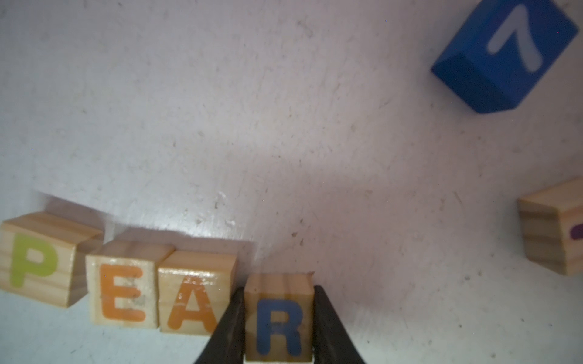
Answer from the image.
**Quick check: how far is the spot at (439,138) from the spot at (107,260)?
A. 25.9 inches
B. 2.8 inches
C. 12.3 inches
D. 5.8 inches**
D

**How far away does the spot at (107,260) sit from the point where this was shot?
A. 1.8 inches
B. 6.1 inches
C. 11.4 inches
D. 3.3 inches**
D

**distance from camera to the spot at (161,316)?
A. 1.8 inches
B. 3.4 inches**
B

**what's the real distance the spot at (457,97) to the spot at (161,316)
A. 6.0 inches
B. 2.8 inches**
A

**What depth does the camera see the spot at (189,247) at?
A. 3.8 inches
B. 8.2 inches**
A

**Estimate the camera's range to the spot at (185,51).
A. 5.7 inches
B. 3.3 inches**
B

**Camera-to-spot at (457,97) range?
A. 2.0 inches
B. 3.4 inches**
B

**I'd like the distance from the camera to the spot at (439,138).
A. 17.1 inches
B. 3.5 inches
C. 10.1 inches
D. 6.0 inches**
B

